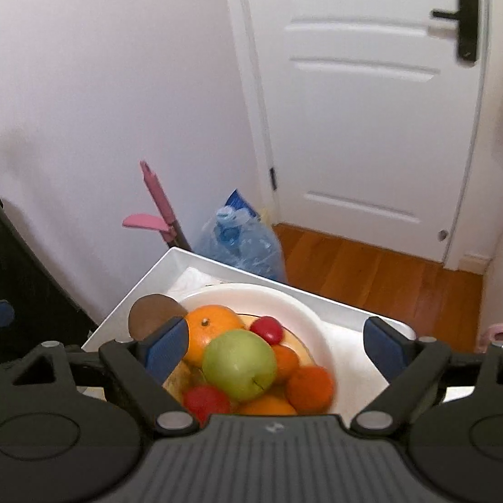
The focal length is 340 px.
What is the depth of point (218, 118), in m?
1.11
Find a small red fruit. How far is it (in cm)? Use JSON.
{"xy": [267, 328], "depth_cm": 30.2}
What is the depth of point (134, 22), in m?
0.68
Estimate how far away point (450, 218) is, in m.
1.14
